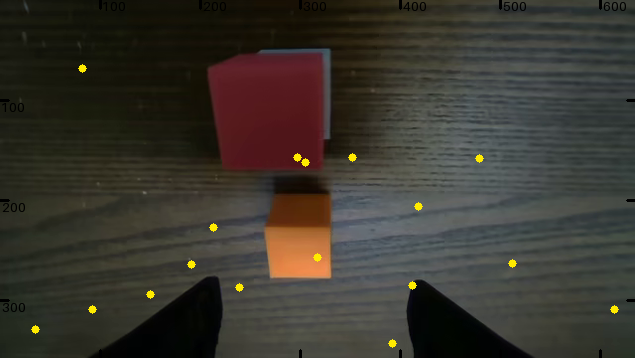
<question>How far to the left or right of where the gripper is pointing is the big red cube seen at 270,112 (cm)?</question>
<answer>1.0 cm to the left to line up with the big red cube seen at 270,112.</answer>
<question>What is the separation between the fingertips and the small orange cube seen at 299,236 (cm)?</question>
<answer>Distance is 3.2 cm.</answer>
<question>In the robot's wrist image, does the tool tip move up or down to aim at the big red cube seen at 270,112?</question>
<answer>Direction: up.</answer>
